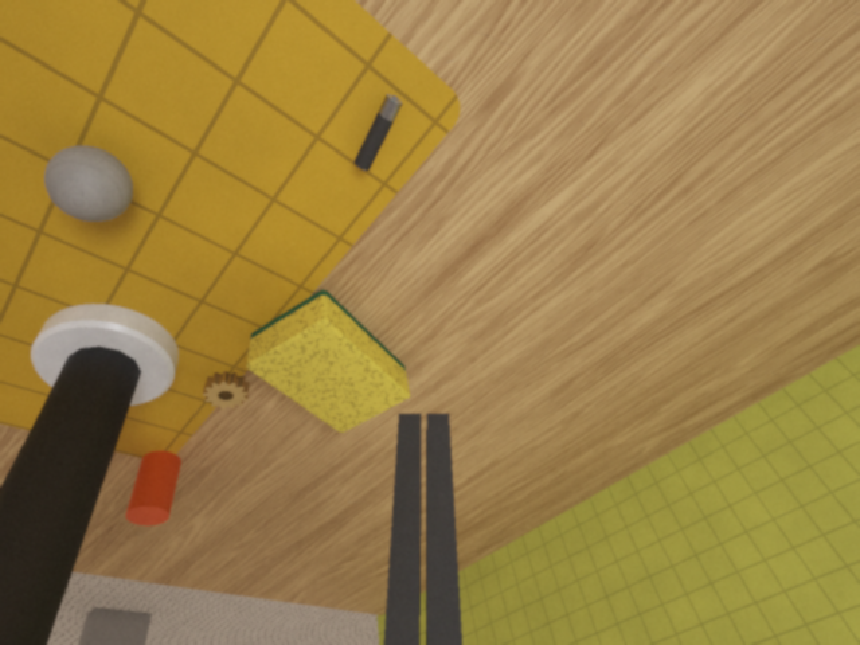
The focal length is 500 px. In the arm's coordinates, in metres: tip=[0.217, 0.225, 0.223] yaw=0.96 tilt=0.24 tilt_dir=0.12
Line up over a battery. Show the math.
Battery: pixel (378, 132)
Spot straight below the gripper: (360, 99)
Offset right in the picture ≈ 0.007 m
Offset up in the picture ≈ -0.016 m
Picture right, in the arm's axes = (cos(yaw), sin(yaw)) = (cos(0.96), sin(0.96)) = (0.574, 0.819)
Picture up, in the arm's axes = (-sin(yaw), cos(yaw)) = (-0.819, 0.574)
Move = offset right × picture right + offset up × picture up = 0.007 × (0.574, 0.819) + (-0.016) × (-0.819, 0.574) = (0.017, -0.003) m
Goal = tip + move = (0.217, 0.225) + (0.017, -0.003) = (0.234, 0.222) m
Length of the move = √(0.017² + (-0.003)²) = 0.017 m
Lined up before moving (within 0.02 m)? 0.017 < 0.02, so yes
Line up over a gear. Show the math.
Gear: pixel (226, 390)
Spot straight below the gripper: (360, 99)
Offset right in the picture ≈ -0.126 m
Offset up in the picture ≈ -0.219 m
Picture right, in the arm's axes = (cos(yaw), sin(yaw)) = (cos(0.96), sin(0.96)) = (0.574, 0.819)
Picture up, in the arm's axes = (-sin(yaw), cos(yaw)) = (-0.819, 0.574)
Move = offset right × picture right + offset up × picture up = -0.126 × (0.574, 0.819) + (-0.219) × (-0.819, 0.574) = (0.107, -0.229) m
Goal = tip + move = (0.217, 0.225) + (0.107, -0.229) = (0.324, -0.004) m
Length of the move = √(0.107² + (-0.229)²) = 0.253 m
Lined up before moving (within 0.02 m)? 0.253 ≥ 0.02, so no
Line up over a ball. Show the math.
Ball: pixel (89, 183)
Spot straight below the gripper: (360, 99)
Offset right in the picture ≈ -0.142 m
Offset up in the picture ≈ -0.024 m
Picture right, in the arm's axes = (cos(yaw), sin(yaw)) = (cos(0.96), sin(0.96)) = (0.574, 0.819)
Picture up, in the arm's axes = (-sin(yaw), cos(yaw)) = (-0.819, 0.574)
Move = offset right × picture right + offset up × picture up = -0.142 × (0.574, 0.819) + (-0.024) × (-0.819, 0.574) = (-0.062, -0.130) m
Goal = tip + move = (0.217, 0.225) + (-0.062, -0.130) = (0.155, 0.095) m
Length of the move = √((-0.062)² + (-0.130)²) = 0.144 m
Lined up before moving (within 0.02 m)? 0.144 ≥ 0.02, so no
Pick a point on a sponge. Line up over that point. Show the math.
Sponge: pixel (328, 363)
Spot straight below the gripper: (360, 99)
Offset right in the picture ≈ -0.040 m
Offset up in the picture ≈ -0.175 m
Picture right, in the arm's axes = (cos(yaw), sin(yaw)) = (cos(0.96), sin(0.96)) = (0.574, 0.819)
Picture up, in the arm's axes = (-sin(yaw), cos(yaw)) = (-0.819, 0.574)
Move = offset right × picture right + offset up × picture up = -0.040 × (0.574, 0.819) + (-0.175) × (-0.819, 0.574) = (0.120, -0.133) m
Goal = tip + move = (0.217, 0.225) + (0.120, -0.133) = (0.337, 0.092) m
Length of the move = √(0.120² + (-0.133)²) = 0.179 m
Lined up before moving (within 0.02 m)? 0.179 ≥ 0.02, so no
